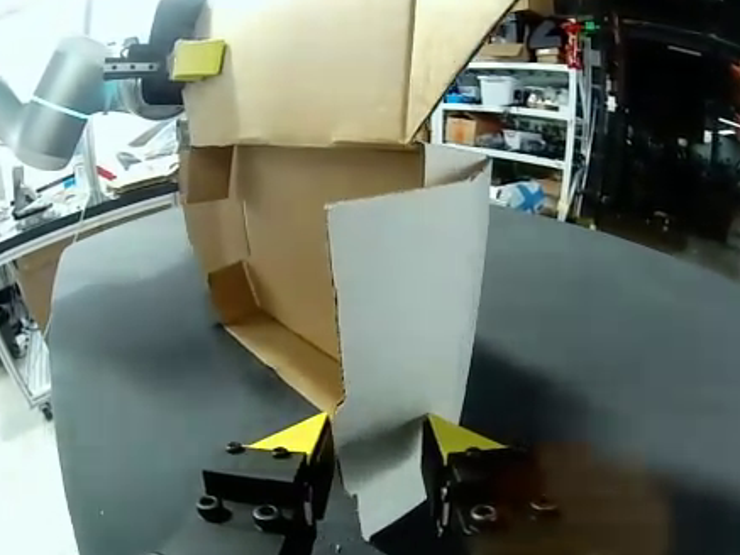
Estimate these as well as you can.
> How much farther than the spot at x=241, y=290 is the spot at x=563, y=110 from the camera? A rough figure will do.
About 180 cm
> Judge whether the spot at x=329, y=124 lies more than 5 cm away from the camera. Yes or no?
Yes
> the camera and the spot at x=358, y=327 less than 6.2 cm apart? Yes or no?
No
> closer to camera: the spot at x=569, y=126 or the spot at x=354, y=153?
The spot at x=354, y=153
